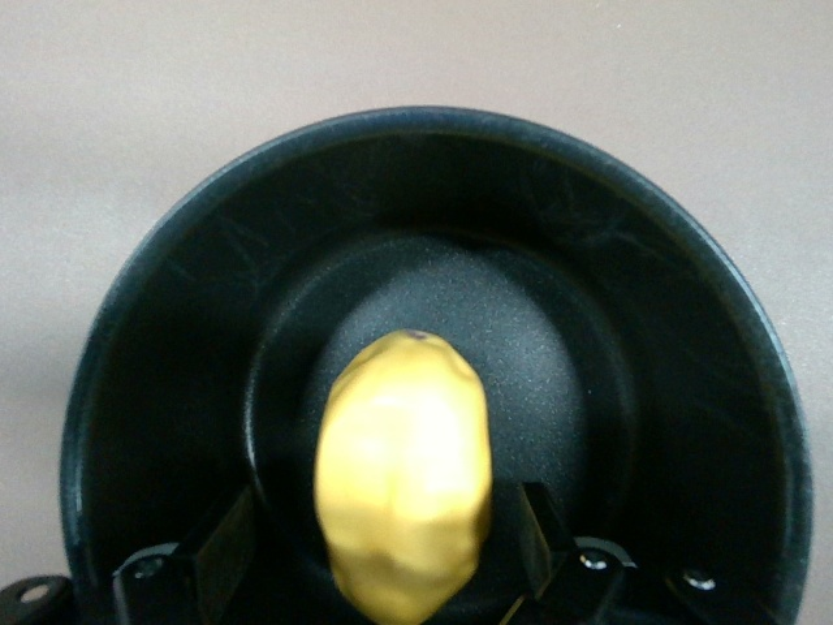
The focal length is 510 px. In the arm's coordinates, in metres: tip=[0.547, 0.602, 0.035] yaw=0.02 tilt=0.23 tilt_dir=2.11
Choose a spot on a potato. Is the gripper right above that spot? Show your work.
Potato: pixel (405, 474)
Spot straight below the gripper: (386, 498)
Offset right in the image ≈ 0.009 m
Offset up in the image ≈ 0.012 m
Image right, in the arm's axes = (cos(yaw), sin(yaw)) = (cos(0.02), sin(0.02)) = (1.000, 0.020)
Image up, in the arm's axes = (-sin(yaw), cos(yaw)) = (-0.020, 1.000)
Move = offset right × image right + offset up × image up = 0.009 × (1.000, 0.020) + 0.012 × (-0.020, 1.000) = (0.009, 0.012) m
Target = tip + move = (0.547, 0.602) + (0.009, 0.012) = (0.556, 0.614) m
Length of the move = √(0.009² + 0.012²) = 0.015 m
Lined up (within 0.02 m)? 0.015 < 0.02, so yes
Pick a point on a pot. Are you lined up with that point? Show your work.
Pot: pixel (651, 326)
Spot straight below the gripper: (386, 498)
Offset right in the image ≈ 0.084 m
Offset up in the image ≈ 0.054 m
Image right, in the arm's axes = (cos(yaw), sin(yaw)) = (cos(0.02), sin(0.02)) = (1.000, 0.020)
Image up, in the arm's axes = (-sin(yaw), cos(yaw)) = (-0.020, 1.000)
Move = offset right × image right + offset up × image up = 0.084 × (1.000, 0.020) + 0.054 × (-0.020, 1.000) = (0.083, 0.056) m
Target = tip + move = (0.547, 0.602) + (0.083, 0.056) = (0.630, 0.658) m
Length of the move = √(0.083² + 0.056²) = 0.100 m
Lined up (within 0.02 m)? 0.100 ≥ 0.02, so no
